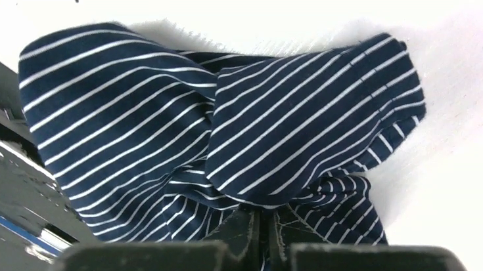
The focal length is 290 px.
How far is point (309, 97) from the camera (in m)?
0.107
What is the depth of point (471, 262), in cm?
16.8
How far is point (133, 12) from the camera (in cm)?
12.7
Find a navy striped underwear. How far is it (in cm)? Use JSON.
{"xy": [181, 134], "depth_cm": 12.3}
